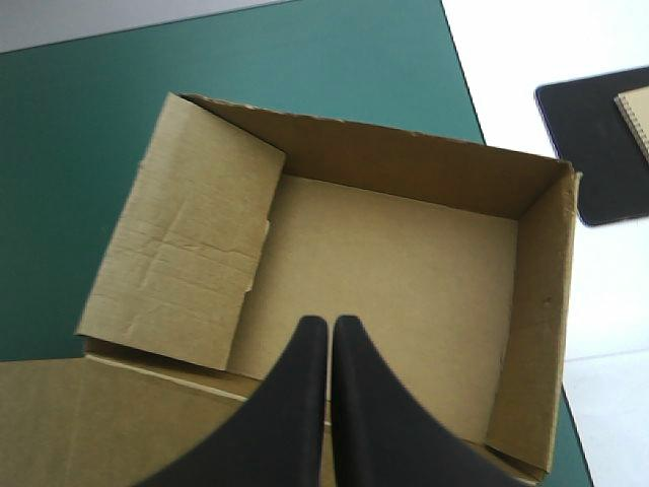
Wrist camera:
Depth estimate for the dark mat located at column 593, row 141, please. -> 468 mm
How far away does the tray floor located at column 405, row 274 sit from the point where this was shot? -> 421 mm
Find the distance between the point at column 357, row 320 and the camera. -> 116 mm
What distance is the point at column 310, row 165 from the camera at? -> 428 mm
